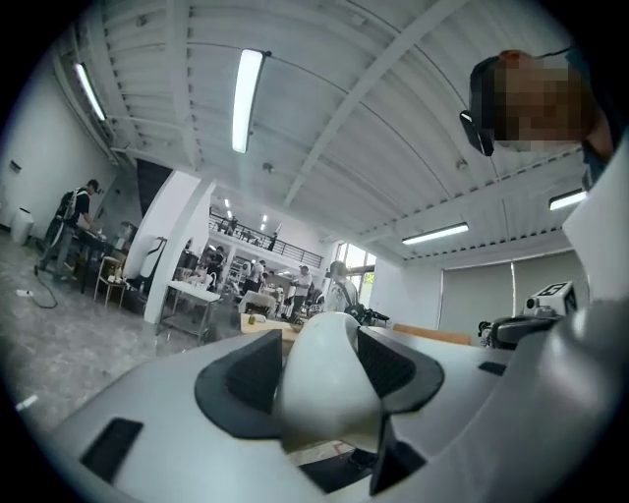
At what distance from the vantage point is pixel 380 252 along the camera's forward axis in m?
3.69

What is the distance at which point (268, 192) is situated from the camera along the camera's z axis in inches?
104.76

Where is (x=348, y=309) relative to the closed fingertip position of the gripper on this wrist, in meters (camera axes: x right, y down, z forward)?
(0.286, 0.444, 1.180)

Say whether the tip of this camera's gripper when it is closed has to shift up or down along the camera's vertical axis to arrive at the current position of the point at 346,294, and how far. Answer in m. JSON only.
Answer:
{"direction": "down", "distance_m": 0.333}

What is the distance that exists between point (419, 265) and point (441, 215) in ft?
7.11

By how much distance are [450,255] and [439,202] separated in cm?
205.2

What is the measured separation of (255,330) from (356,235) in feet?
9.45

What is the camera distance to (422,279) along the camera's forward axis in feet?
11.59

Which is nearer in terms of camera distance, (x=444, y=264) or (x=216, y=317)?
(x=216, y=317)

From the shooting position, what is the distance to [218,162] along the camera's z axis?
2125mm

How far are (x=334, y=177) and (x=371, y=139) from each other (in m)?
0.79

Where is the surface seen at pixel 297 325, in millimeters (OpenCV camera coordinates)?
(-230, 862, 1712)

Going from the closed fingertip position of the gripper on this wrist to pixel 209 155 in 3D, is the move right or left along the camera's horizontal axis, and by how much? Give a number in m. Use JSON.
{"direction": "left", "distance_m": 1.867}

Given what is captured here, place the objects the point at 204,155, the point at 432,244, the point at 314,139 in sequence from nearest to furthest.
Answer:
the point at 314,139 < the point at 204,155 < the point at 432,244

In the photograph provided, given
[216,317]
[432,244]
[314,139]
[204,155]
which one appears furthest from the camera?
[432,244]

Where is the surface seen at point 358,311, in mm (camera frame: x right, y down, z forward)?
(378, 508, 1259)

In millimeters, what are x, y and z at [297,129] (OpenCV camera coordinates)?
(-218, -1474, 1413)

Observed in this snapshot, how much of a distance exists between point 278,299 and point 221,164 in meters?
3.70

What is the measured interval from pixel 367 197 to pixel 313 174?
3.082ft

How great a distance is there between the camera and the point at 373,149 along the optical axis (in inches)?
56.38

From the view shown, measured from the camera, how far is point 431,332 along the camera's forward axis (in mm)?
2654

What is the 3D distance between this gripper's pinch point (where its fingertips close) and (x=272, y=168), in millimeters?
2028

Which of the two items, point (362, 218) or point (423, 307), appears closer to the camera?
point (362, 218)

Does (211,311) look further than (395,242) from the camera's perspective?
No

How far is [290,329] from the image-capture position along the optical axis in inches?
66.81

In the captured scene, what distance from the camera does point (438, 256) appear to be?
3.23m

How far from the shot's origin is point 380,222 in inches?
109.61
